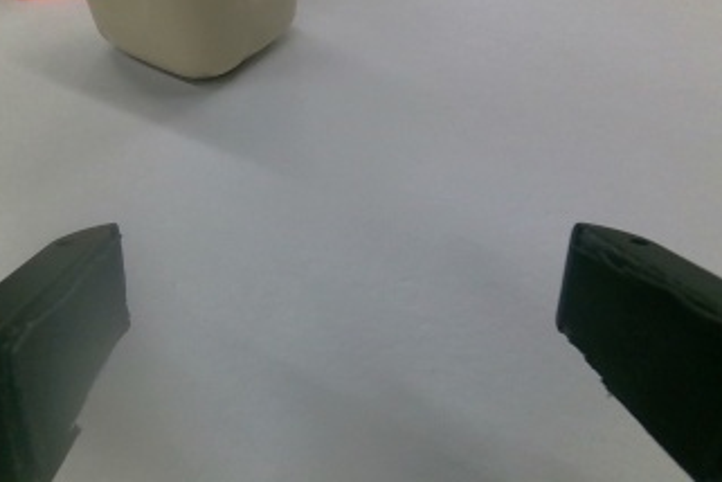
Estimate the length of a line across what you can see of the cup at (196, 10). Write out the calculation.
Actual size ≈ 9.3 cm
Opposite edges: (91, 10), (293, 10)
Size in the image = 293 − 91 = 202 px
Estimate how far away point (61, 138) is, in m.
0.202
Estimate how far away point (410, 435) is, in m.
0.126
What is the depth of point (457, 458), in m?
0.122
